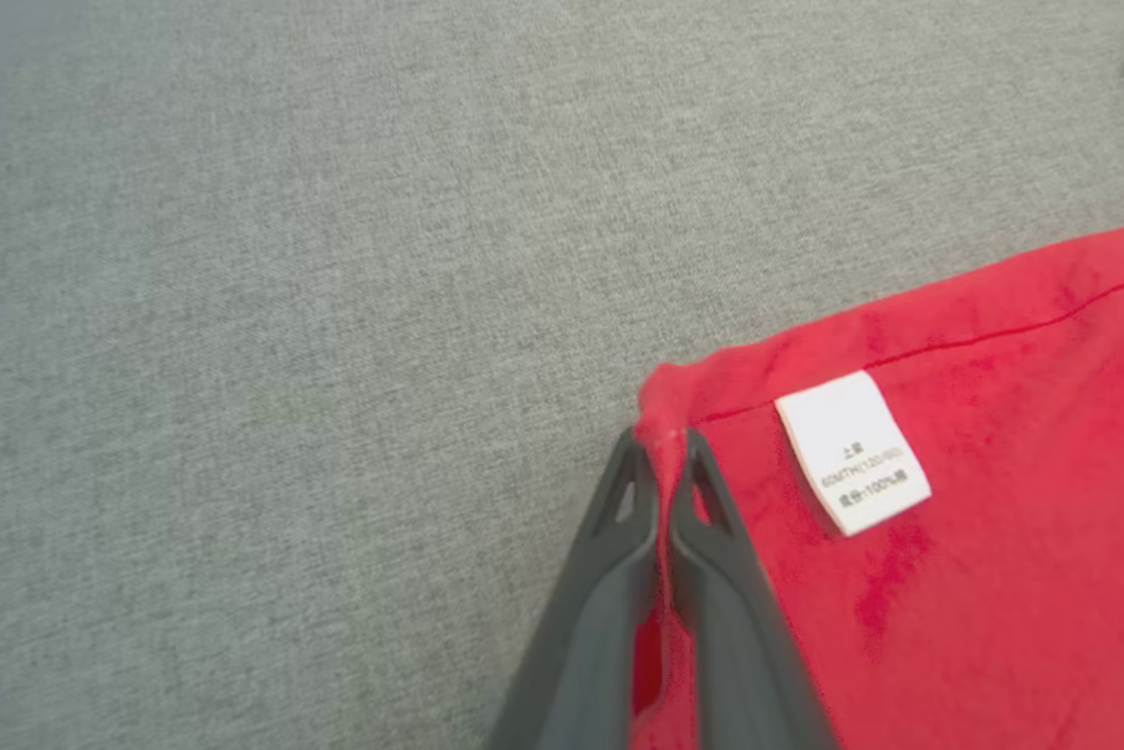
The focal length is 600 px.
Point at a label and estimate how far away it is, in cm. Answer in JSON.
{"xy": [852, 449], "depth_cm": 13.3}
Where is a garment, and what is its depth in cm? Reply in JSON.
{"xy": [1118, 642], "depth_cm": 12.5}
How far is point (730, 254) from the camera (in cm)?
15.5
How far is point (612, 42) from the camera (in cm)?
18.4
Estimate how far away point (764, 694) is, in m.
0.062
